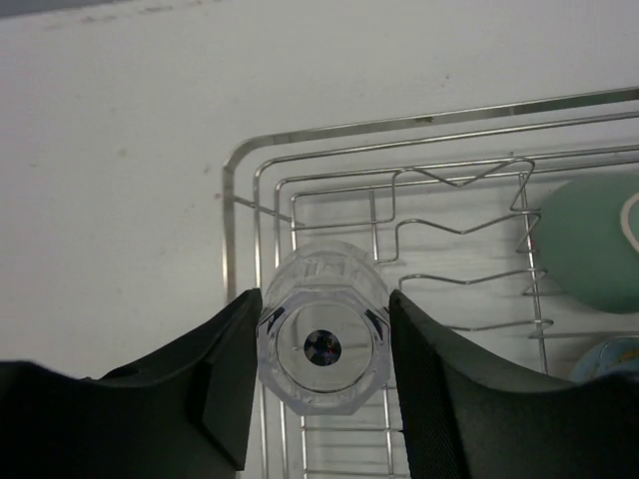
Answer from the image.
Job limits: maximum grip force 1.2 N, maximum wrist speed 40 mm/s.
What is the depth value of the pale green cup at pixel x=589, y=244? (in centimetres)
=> 22.6
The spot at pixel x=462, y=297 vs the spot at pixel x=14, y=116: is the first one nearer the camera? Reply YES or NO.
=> YES.
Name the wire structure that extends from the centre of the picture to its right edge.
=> a metal dish rack
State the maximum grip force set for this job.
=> 1.2 N
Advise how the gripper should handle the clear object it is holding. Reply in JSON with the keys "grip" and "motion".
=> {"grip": "gentle but firm on both sides, so it neither slips nor cracks", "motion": "slow, keeping clear of the surrounding wires"}
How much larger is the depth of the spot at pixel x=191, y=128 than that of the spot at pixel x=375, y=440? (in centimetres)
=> 5.7
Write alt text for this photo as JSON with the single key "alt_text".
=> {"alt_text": "Seen from above, two dark gripper fingers hold a clear cup over a metal wire rack on a pale surface, with a green item at the right."}
